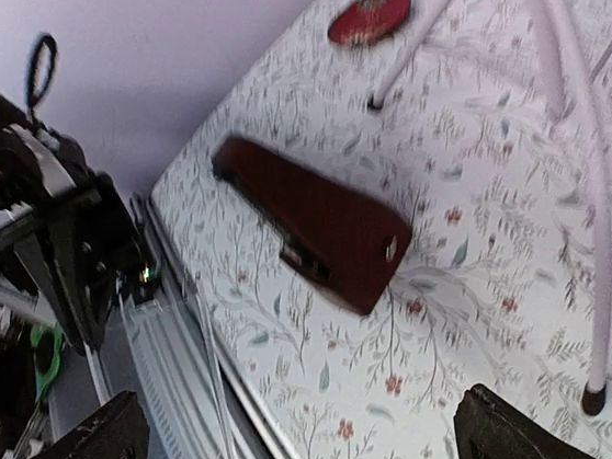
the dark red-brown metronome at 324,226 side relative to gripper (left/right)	right
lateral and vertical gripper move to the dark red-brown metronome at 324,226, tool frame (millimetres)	right: 20, down: 36
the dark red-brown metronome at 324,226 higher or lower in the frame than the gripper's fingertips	higher
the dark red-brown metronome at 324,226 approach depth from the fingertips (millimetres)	194
